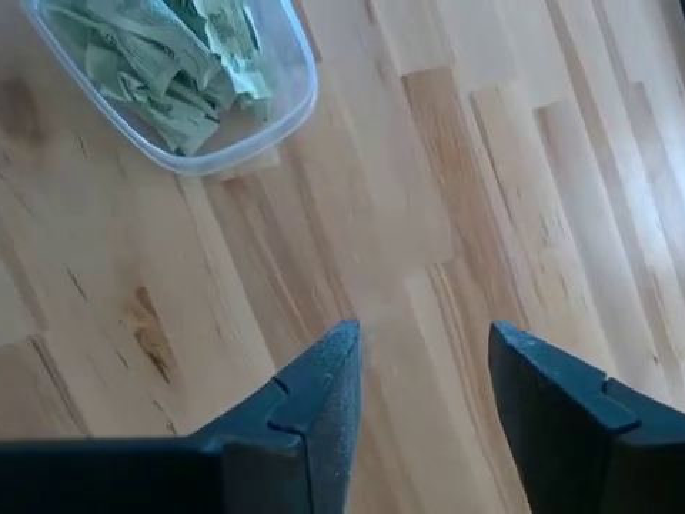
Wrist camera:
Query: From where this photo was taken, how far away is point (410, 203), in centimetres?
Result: It's roughly 28.4cm from the lens.
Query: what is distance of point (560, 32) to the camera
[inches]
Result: It's roughly 12.7in from the lens.
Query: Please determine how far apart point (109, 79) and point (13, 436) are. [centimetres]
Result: About 16.8cm, straight-line.
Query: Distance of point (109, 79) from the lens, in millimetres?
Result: The camera is 216mm from point (109, 79).
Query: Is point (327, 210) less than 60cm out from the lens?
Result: Yes.
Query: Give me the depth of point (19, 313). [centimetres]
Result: Approximately 22.7cm.
